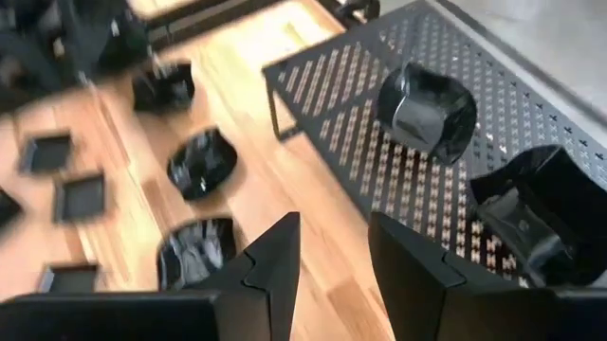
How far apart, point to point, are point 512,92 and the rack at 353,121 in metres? 0.16
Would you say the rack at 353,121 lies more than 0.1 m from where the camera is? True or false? True
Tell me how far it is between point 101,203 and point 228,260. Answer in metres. 0.19
